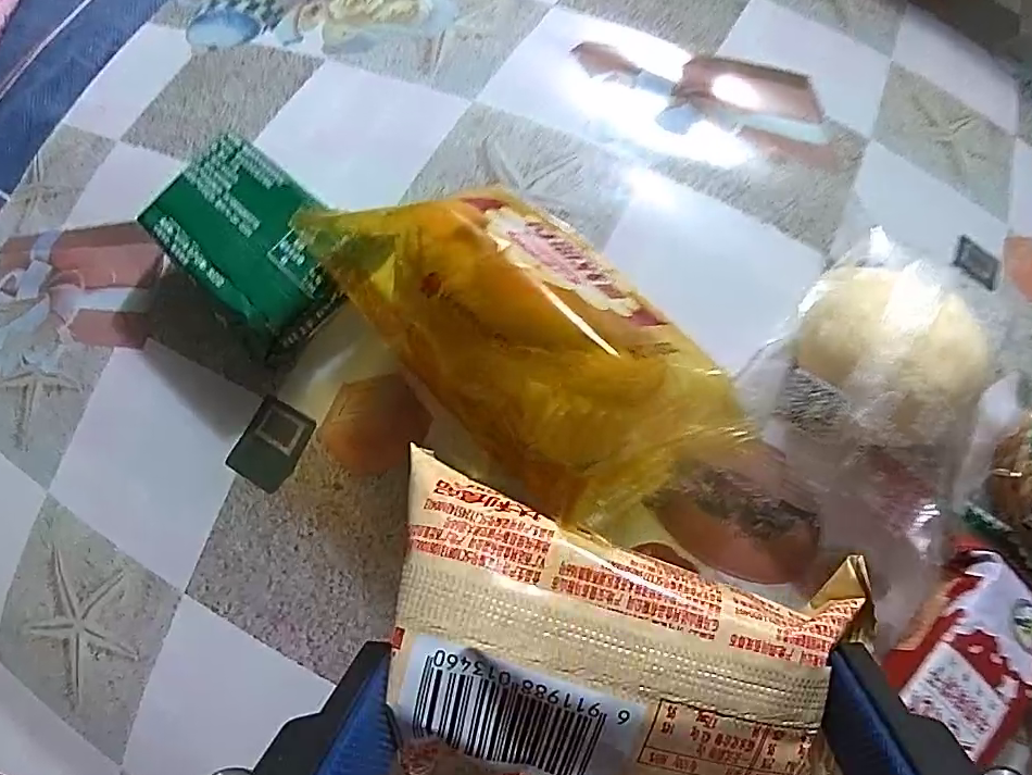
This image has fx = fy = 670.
Which is at less depth: the yellow packet at 542,351 or the orange packet at 632,689? Measured from the camera, the closer of the yellow packet at 542,351 and the orange packet at 632,689 is the orange packet.
What's the actual width across the yellow packet at 542,351 in mm? Edge to edge, the yellow packet at 542,351 spans 51 millimeters.
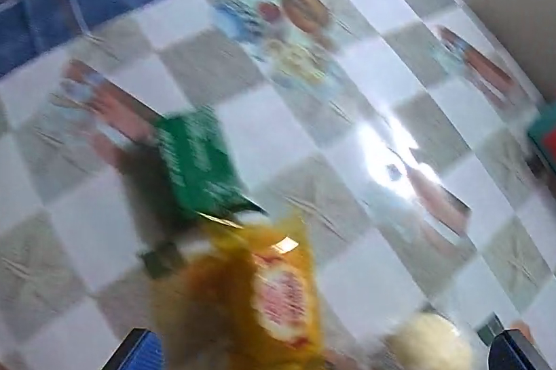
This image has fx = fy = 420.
What's the actual width across the green packet at 202,175 in mm? Edge to edge, the green packet at 202,175 spans 39 millimeters.
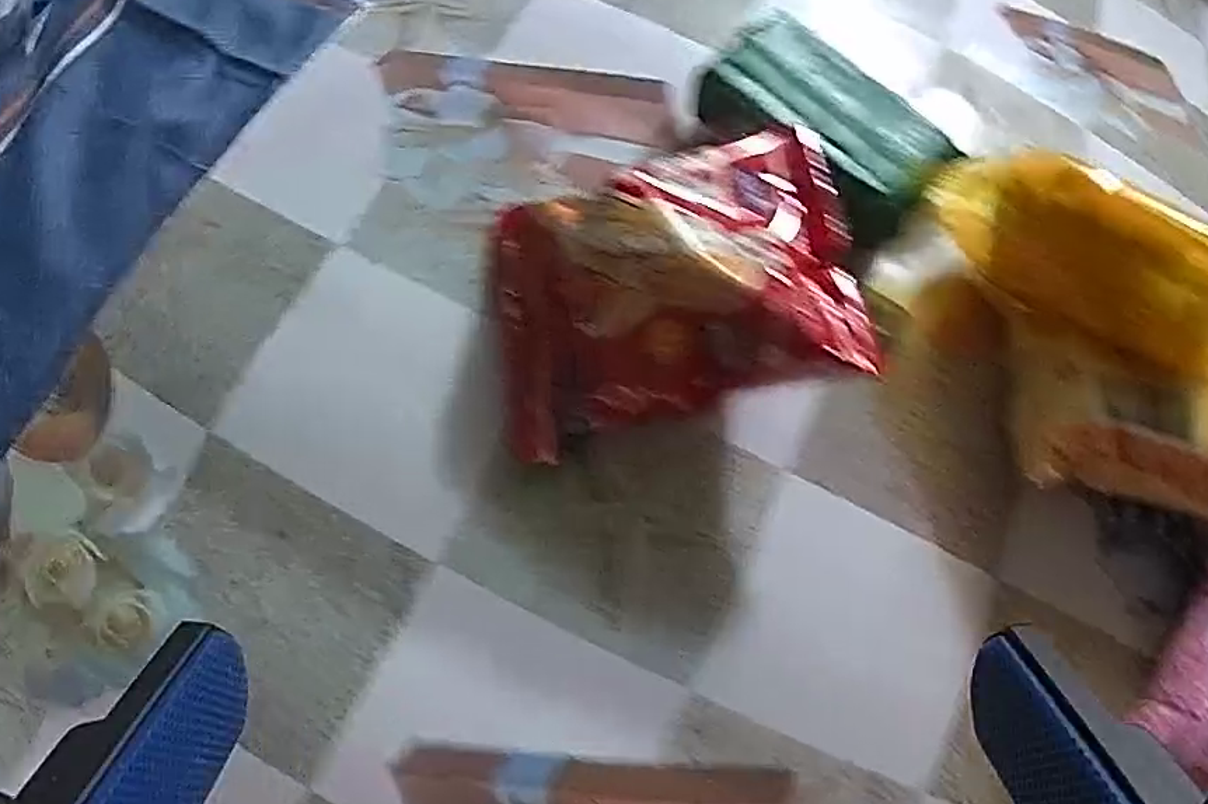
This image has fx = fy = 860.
What's the actual width across the red snack packet at 664,290 in mm? Edge to edge, the red snack packet at 664,290 spans 61 millimeters.
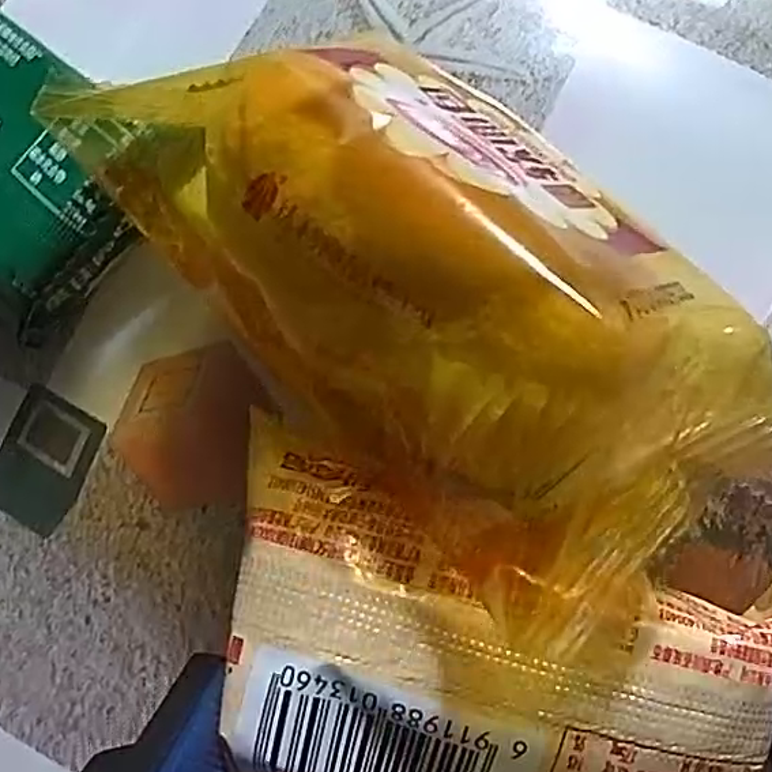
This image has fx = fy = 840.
What's the actual width across the yellow bag at 454,308 in mm? Edge to edge, the yellow bag at 454,308 spans 51 millimeters.
